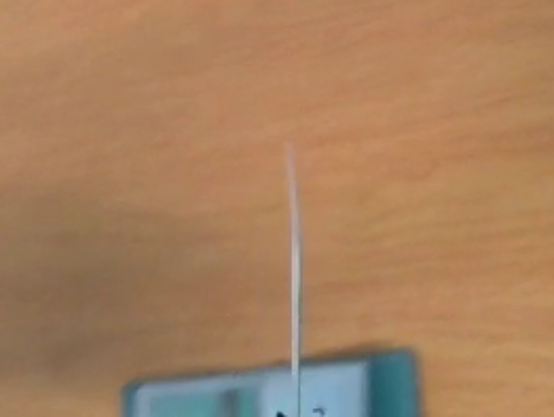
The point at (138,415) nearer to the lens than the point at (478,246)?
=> No
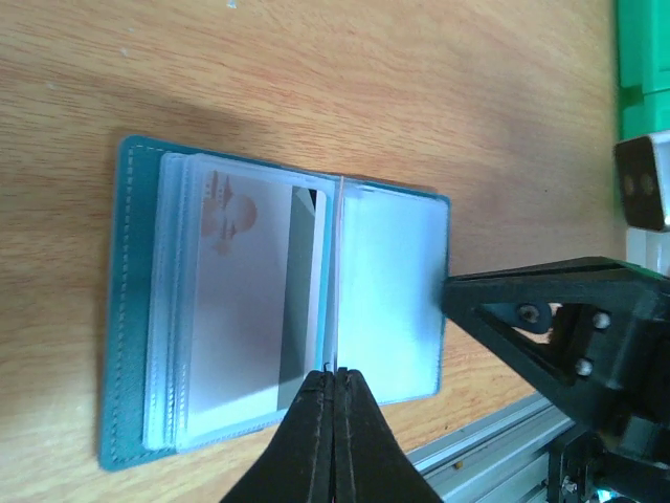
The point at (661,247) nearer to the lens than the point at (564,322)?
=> No
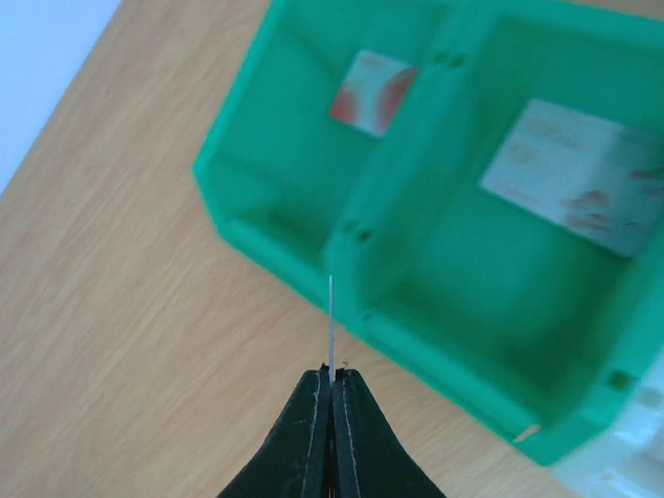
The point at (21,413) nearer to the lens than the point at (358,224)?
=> No
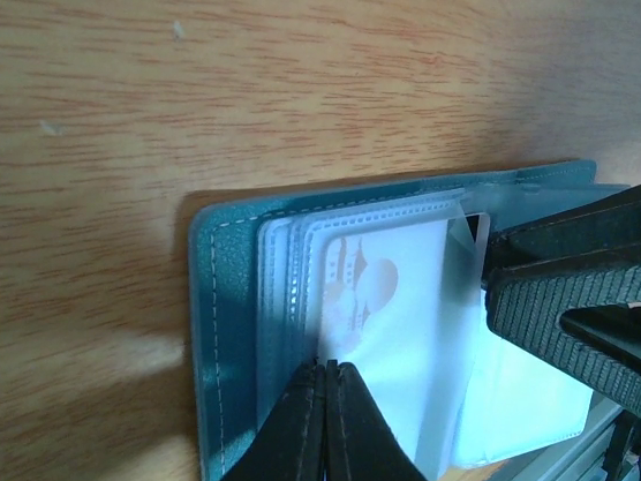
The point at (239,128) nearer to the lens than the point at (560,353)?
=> Yes
